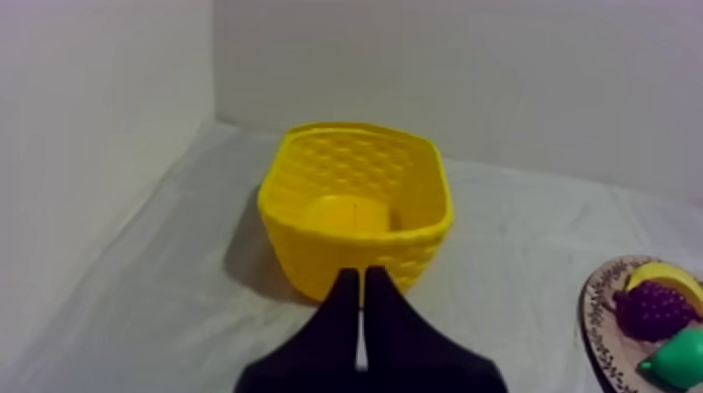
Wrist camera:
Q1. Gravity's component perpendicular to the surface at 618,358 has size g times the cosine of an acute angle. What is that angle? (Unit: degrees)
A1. 9

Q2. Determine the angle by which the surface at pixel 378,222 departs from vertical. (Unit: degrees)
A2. 90

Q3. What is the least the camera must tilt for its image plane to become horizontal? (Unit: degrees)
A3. 55

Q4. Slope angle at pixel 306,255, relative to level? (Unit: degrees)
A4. 82

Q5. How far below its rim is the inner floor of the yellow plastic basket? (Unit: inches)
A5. 4.5

